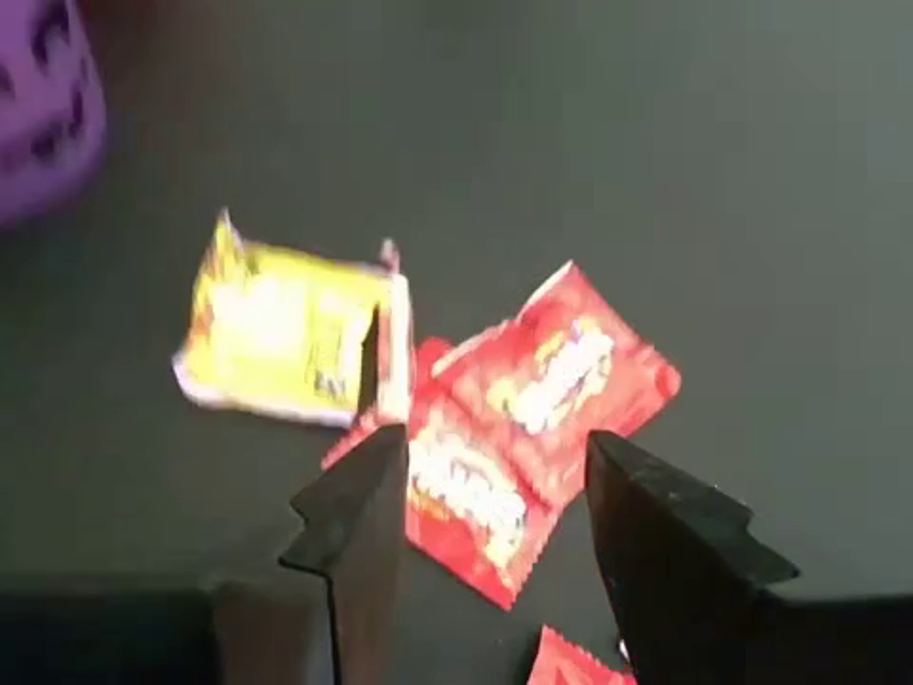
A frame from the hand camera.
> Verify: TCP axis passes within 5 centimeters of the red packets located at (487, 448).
no
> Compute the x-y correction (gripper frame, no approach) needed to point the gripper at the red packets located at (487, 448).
Shift 0.4 centimeters to the right and 6.4 centimeters down.
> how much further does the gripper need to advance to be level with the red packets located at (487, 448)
11.1 centimeters along the approach axis.
